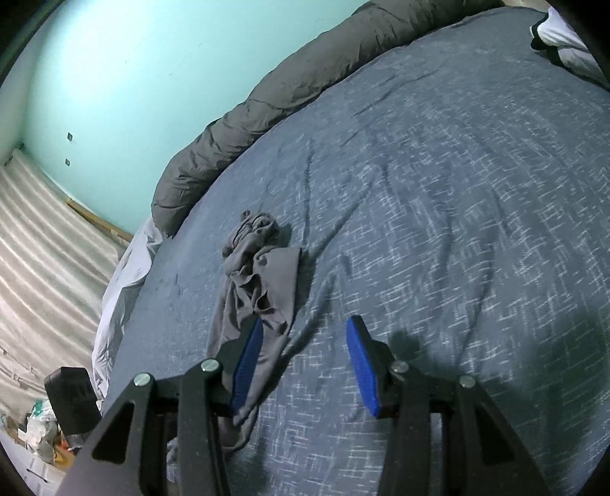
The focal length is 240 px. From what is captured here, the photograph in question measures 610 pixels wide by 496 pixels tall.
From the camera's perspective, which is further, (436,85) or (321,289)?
(436,85)

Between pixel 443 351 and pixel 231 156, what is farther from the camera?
pixel 231 156

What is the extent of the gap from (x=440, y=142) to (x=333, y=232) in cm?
15.0

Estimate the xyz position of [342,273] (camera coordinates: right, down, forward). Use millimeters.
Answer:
(32, 9, 195)

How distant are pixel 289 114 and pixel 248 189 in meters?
0.36

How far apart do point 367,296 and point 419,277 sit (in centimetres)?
4.1

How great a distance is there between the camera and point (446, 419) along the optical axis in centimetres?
6.0

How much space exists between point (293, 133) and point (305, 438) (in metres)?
0.61

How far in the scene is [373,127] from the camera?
0.29 metres

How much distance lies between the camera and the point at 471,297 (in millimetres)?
116

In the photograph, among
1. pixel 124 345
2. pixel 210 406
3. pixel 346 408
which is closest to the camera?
pixel 210 406

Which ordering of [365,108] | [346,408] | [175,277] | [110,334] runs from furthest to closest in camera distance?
[110,334], [175,277], [365,108], [346,408]

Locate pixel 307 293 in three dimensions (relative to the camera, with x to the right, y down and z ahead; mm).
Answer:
(2, 27, 211)

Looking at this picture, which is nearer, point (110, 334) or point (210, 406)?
point (210, 406)

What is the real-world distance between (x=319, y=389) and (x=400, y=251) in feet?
0.39

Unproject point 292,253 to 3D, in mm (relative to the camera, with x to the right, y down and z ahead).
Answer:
(-13, -10, 234)

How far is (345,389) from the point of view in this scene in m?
0.14

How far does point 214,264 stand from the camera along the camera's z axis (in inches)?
16.19

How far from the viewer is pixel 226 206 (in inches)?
21.96

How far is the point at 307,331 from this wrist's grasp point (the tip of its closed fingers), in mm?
65

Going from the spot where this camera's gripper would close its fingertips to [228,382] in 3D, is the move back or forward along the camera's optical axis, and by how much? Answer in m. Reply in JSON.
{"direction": "back", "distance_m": 0.056}

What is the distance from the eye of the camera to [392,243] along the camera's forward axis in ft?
0.57

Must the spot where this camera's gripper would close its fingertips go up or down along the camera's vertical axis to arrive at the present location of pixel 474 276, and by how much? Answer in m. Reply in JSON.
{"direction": "up", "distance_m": 0.028}

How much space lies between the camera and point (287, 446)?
5.63 inches

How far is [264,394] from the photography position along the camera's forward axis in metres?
0.19

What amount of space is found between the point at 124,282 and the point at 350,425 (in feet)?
4.45

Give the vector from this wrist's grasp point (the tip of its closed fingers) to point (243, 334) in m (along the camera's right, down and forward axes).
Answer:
(-0.029, -0.004, -0.028)
